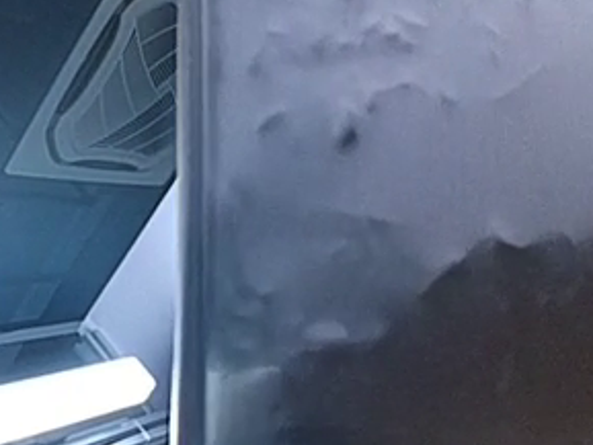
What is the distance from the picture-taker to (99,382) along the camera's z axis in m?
0.699

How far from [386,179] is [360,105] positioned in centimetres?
1.8

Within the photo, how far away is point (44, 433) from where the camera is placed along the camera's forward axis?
60.0cm

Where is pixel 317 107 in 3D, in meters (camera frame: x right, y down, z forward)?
(0.005, -0.026, 0.158)

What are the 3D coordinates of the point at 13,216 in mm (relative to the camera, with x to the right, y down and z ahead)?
(-1222, -36, 2847)

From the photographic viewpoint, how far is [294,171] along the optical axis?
0.153m

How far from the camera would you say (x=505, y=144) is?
171 mm

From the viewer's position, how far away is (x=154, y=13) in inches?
90.36

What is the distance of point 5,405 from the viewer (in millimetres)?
587

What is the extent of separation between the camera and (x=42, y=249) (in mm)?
3067

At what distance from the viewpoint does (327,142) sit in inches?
6.19

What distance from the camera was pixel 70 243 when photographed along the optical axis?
3149mm

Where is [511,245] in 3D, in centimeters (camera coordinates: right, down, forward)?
(5.3, 0.5, 16.7)
